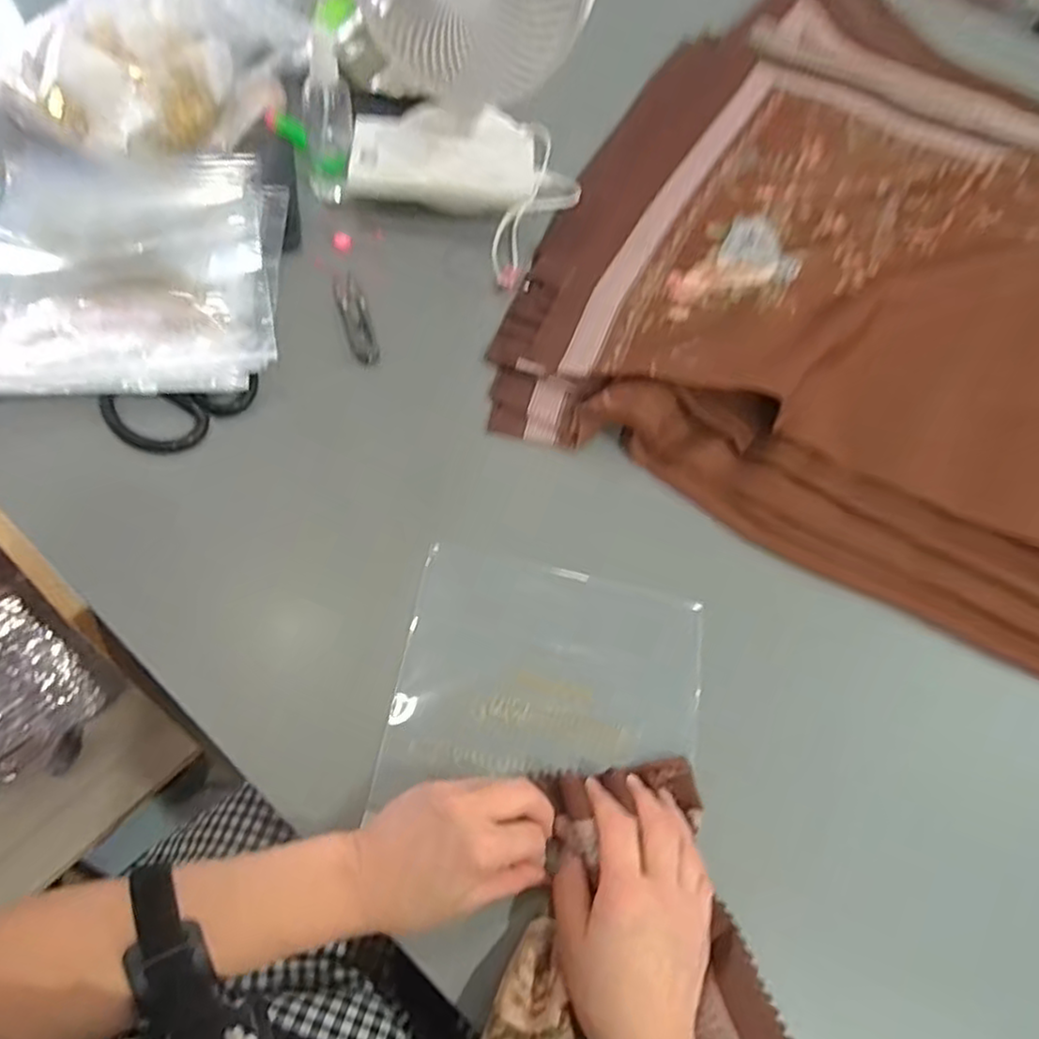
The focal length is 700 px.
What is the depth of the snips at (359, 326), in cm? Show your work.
Edge pixels: (342, 274), (369, 366)
Real size ≈ 7.9 cm
Apparent size = √((369 − 342)² + (366 − 274)²) = 96 px
Depth = focal length × real size ÷ apparent size = 700 × 7.9 ÷ 96 = 57.6 cm
